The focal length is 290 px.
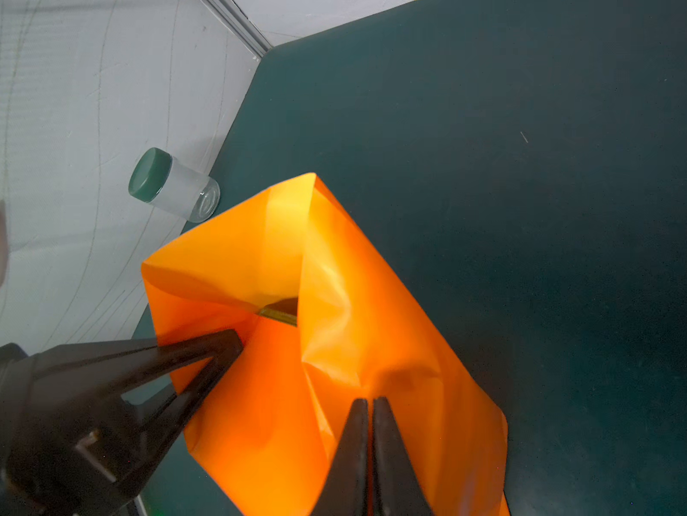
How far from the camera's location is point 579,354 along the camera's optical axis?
0.586 feet

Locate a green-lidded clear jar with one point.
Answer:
(173,185)

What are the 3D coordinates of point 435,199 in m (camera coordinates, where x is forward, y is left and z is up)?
(0.277, -0.092, 0.054)

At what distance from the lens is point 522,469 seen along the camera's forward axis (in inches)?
7.13

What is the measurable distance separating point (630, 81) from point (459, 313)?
21.7 cm

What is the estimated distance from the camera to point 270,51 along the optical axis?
0.646m

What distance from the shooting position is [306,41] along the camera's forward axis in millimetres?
554

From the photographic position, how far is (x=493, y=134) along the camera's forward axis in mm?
260

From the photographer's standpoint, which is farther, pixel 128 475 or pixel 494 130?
pixel 494 130

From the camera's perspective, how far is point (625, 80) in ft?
0.673

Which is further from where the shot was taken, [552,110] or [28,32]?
[28,32]

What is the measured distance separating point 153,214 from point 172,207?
12.8 cm

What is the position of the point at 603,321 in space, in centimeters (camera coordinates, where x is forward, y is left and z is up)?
(17.6, -17.0, -3.9)

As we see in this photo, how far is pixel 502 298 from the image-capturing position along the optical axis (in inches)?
8.52

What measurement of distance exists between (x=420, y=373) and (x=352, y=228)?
51 mm

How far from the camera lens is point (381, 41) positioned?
1.339ft

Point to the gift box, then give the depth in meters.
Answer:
(279, 315), 0.170 meters

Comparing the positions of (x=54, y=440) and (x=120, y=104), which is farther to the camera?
(x=120, y=104)

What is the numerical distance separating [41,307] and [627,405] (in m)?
0.758
